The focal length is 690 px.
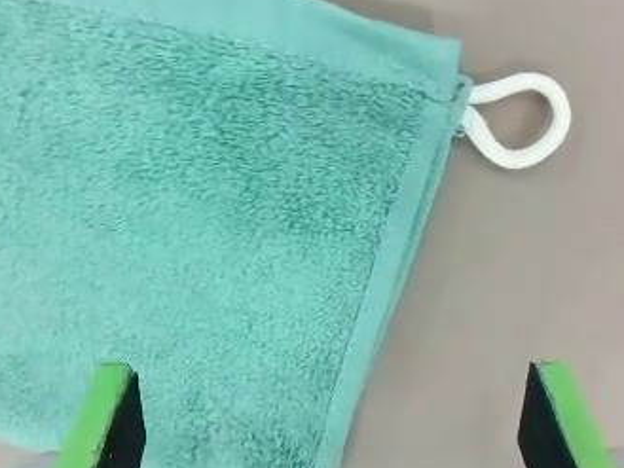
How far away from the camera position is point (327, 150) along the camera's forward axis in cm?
19.7

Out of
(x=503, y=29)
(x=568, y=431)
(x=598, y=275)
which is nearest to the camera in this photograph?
(x=568, y=431)

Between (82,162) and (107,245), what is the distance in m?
0.028

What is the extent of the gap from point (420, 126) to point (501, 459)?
0.410ft

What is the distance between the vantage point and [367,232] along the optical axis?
8.04 inches

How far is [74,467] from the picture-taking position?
3.98 inches

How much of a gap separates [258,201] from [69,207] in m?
0.062

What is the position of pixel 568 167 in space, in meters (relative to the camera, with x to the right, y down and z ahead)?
(0.076, -0.019, 0.194)

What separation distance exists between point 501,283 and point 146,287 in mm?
112

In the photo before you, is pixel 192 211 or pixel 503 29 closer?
pixel 503 29

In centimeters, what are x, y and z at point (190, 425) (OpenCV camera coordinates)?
(-4.2, 6.8, 23.3)

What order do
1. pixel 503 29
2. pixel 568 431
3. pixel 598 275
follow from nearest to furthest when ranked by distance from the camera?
pixel 568 431, pixel 503 29, pixel 598 275

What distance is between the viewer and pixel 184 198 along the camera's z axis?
204 millimetres

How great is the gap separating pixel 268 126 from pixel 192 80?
2.6 cm

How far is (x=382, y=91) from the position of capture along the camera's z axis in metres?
0.189

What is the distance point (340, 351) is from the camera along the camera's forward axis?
0.219 metres

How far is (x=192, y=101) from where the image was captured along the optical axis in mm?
194

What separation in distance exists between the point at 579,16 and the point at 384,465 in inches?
6.43

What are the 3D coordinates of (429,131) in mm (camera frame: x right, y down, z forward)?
(34, -29, 192)

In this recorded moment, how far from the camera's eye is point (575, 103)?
0.616ft

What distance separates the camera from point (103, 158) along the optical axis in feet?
0.663

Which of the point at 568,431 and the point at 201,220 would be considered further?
the point at 201,220

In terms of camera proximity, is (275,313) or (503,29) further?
(275,313)
